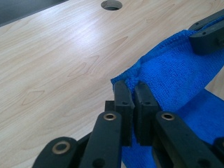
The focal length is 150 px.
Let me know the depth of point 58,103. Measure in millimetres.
around 197 millimetres

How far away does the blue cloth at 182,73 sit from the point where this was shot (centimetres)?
around 12.1 centimetres

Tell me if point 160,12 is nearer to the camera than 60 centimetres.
yes

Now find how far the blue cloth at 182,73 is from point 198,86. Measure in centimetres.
around 1.9 centimetres

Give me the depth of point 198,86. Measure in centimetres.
around 12.5 centimetres

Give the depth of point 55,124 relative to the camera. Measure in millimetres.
around 180 millimetres

